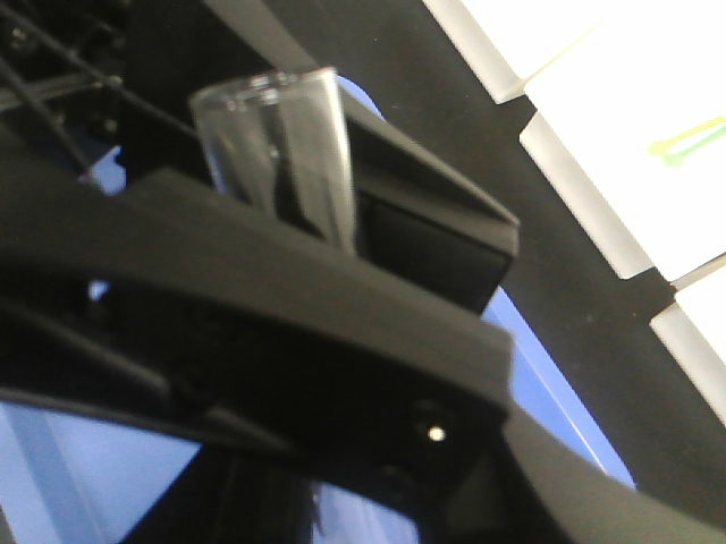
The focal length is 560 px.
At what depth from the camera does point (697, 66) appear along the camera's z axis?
38.6 cm

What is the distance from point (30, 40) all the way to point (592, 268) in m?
0.36

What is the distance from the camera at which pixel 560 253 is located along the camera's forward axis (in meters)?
0.39

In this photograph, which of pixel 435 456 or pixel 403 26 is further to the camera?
pixel 403 26

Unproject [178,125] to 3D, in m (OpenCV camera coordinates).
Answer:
(-0.037, -0.027, 0.114)

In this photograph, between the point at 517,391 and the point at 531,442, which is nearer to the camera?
the point at 531,442

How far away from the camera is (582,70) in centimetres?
36.3

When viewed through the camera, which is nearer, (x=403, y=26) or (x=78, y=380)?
(x=78, y=380)

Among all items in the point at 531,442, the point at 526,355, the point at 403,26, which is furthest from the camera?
the point at 403,26

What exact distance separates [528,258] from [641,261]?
0.230 ft

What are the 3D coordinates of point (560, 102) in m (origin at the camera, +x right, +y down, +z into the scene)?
(0.124, -0.100, 0.359)

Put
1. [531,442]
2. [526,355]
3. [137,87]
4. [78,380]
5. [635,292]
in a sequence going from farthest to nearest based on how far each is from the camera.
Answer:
1. [635,292]
2. [526,355]
3. [137,87]
4. [531,442]
5. [78,380]

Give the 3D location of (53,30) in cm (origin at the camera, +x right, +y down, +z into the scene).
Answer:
(-6.6, -4.9, 12.1)

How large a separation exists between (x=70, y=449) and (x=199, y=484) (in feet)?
0.73

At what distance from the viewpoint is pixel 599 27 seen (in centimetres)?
34.8

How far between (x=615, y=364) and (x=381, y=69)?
258mm

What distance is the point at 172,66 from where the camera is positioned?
0.10 m

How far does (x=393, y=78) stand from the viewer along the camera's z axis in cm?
41.3

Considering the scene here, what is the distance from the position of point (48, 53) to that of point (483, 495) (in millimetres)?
117

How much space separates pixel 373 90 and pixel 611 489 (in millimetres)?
367

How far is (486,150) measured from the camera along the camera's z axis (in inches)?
16.09

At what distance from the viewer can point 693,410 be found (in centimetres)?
36.5

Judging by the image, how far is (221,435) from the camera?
63mm
